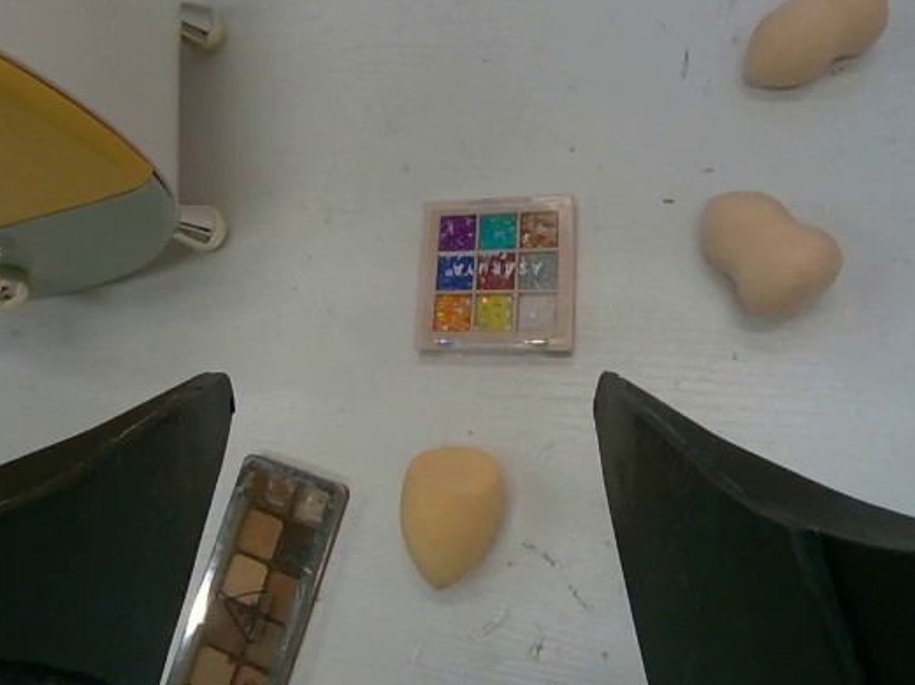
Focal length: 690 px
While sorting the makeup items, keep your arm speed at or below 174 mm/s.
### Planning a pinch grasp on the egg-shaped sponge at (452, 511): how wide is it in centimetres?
Around 4.1 cm

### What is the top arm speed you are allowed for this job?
174 mm/s

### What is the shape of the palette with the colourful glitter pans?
Roughly square

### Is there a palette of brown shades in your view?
Yes, there is a palette of brown shades in view.

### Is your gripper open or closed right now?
Open

